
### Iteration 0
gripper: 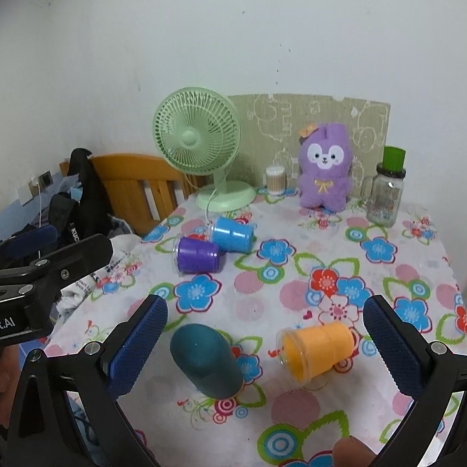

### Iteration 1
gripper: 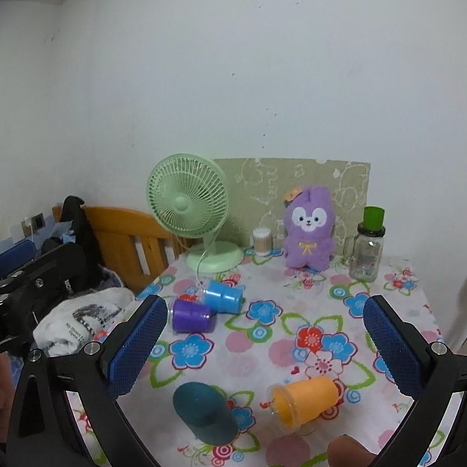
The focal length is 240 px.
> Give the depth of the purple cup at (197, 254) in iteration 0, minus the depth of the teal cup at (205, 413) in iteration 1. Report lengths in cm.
21.9
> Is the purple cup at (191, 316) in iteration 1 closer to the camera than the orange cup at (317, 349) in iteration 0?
No
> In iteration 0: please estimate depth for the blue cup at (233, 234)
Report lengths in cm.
44.7
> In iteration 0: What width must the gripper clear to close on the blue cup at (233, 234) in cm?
8.3
